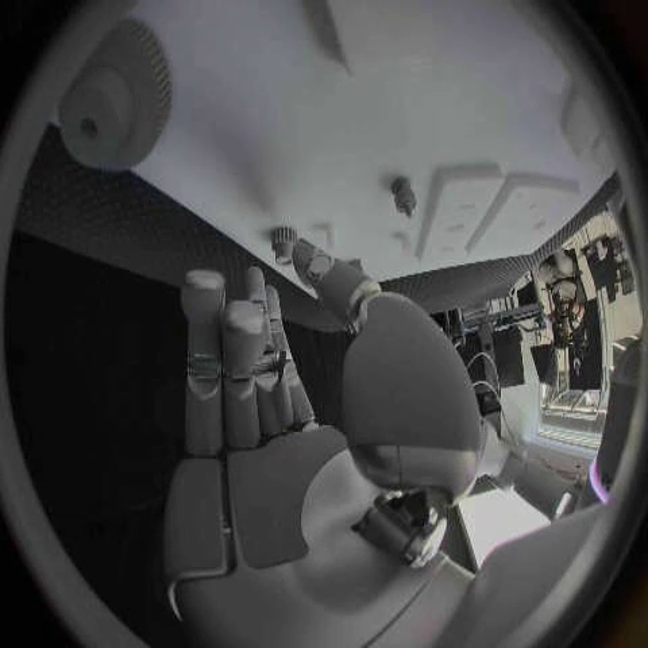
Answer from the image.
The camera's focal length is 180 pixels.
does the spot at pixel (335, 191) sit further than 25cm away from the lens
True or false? false
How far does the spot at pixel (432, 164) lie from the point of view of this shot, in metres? 0.082m
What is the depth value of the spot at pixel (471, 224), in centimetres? 12.3cm
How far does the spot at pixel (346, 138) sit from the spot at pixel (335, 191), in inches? 1.3in
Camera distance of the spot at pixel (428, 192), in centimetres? 10.4cm
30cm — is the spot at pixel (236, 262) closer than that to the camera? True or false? true
